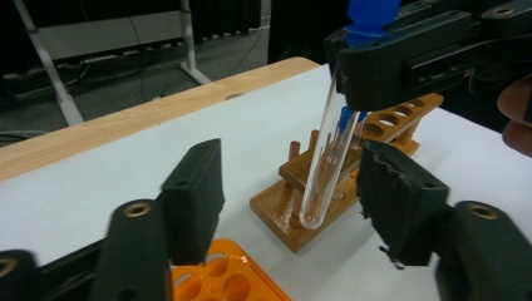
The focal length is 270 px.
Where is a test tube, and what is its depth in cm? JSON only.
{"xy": [339, 122], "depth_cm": 11.2}
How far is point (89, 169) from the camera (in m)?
0.31
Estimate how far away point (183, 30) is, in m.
1.66
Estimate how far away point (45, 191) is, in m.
0.28
